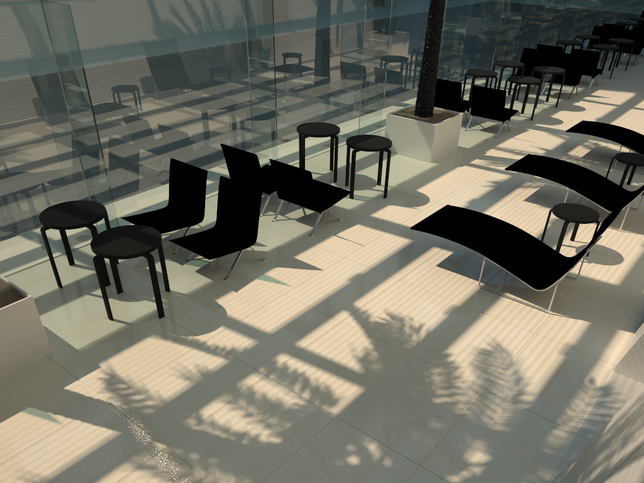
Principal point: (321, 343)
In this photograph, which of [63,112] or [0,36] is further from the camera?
[63,112]

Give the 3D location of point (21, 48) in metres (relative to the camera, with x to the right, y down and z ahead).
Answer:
(-3.03, -2.98, 5.54)

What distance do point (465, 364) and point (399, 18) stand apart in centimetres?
794

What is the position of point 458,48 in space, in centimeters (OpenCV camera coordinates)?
(285, -614, 1142)

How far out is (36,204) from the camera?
6.28 m

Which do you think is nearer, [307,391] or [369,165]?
[307,391]

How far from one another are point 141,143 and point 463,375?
5.00 meters

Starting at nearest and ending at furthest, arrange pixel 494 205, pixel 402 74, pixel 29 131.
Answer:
pixel 29 131, pixel 494 205, pixel 402 74

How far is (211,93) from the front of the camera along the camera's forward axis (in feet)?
24.8

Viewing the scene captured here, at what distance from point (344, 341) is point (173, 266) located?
2.48 m

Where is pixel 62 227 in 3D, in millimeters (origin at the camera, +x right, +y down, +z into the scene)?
(-2689, -1204, 5684)

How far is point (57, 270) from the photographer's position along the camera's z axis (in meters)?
6.04

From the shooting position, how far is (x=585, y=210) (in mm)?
6891

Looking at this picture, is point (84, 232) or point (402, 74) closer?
point (84, 232)

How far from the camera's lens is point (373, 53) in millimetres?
9616

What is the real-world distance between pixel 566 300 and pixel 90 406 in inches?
199

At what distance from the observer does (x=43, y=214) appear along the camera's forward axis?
19.3 ft

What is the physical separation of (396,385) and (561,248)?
3.68 m

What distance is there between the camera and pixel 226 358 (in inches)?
206

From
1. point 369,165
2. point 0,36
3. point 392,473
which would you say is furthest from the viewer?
point 369,165

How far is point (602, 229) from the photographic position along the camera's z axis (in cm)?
549

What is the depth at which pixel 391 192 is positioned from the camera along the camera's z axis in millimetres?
8574

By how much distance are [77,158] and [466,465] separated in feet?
18.1
